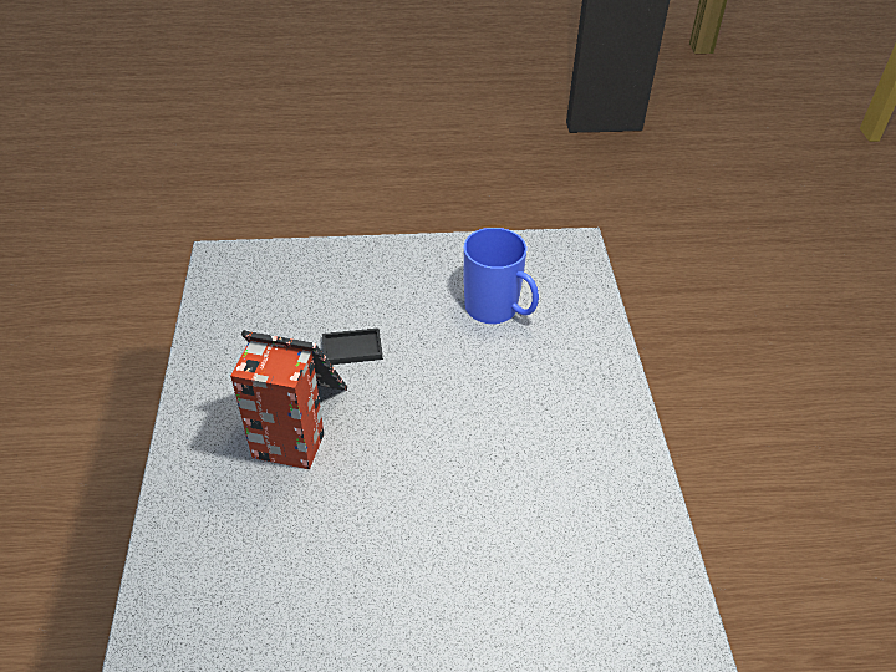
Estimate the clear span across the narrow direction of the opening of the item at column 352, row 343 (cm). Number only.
5
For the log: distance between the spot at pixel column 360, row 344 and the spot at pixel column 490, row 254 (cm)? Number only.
25
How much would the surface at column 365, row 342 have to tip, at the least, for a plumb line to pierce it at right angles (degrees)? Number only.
0
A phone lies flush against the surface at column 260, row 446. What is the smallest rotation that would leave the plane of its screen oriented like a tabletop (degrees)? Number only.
90
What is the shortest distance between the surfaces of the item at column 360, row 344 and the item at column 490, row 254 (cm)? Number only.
15
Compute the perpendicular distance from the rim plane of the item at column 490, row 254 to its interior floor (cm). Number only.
12
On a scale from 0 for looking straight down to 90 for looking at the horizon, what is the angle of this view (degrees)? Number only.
44
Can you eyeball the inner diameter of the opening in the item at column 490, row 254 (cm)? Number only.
9
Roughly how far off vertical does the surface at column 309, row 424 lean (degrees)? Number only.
0
